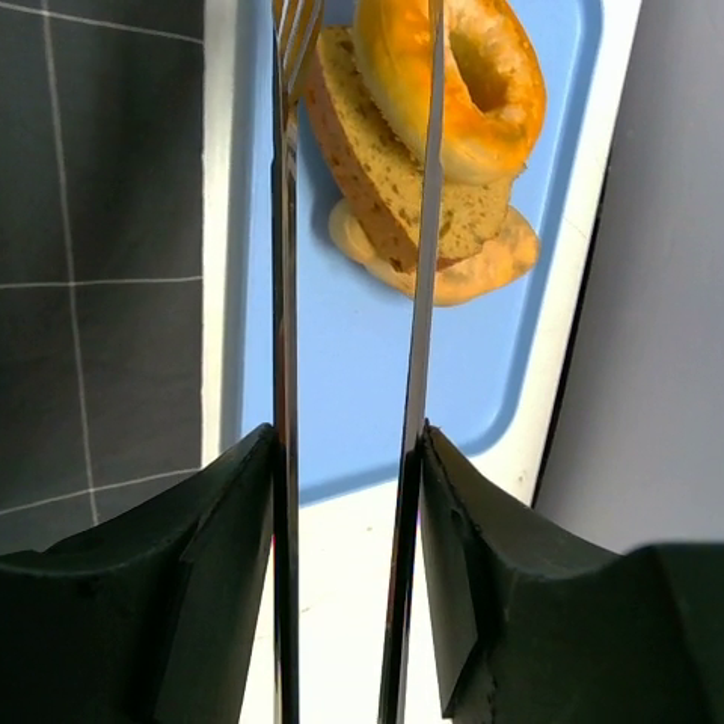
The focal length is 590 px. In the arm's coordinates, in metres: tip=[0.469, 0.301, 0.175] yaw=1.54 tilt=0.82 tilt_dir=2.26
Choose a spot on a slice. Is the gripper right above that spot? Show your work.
Slice: pixel (373, 166)
Spot straight below the gripper: (146, 307)
Gap right in the image ≈ 0.083 m
Gap up in the image ≈ 0.058 m
Image right, in the arm's axes = (cos(yaw), sin(yaw)) = (cos(1.54), sin(1.54)) = (0.031, 1.000)
Image up, in the arm's axes = (-sin(yaw), cos(yaw)) = (-1.000, 0.031)
Move = gap right × image right + gap up × image up = 0.083 × (0.031, 1.000) + 0.058 × (-1.000, 0.031) = (-0.055, 0.085) m
New position = tip + move = (0.469, 0.301) + (-0.055, 0.085) = (0.414, 0.386) m
Length of the move = √((-0.055)² + 0.085²) = 0.101 m
Lined up (within 0.02 m)? 0.101 ≥ 0.02, so no
